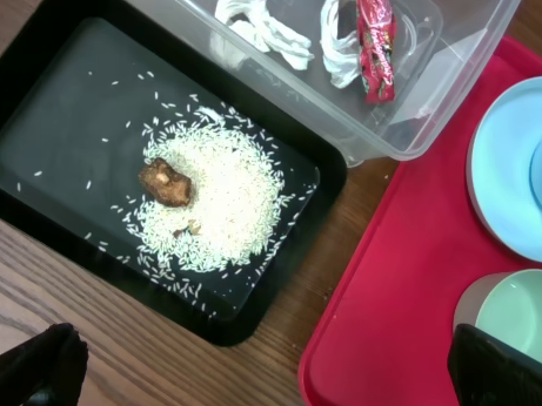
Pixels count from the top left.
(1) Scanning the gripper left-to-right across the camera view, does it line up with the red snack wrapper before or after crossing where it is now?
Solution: After
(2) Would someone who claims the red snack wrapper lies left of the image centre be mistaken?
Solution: Yes
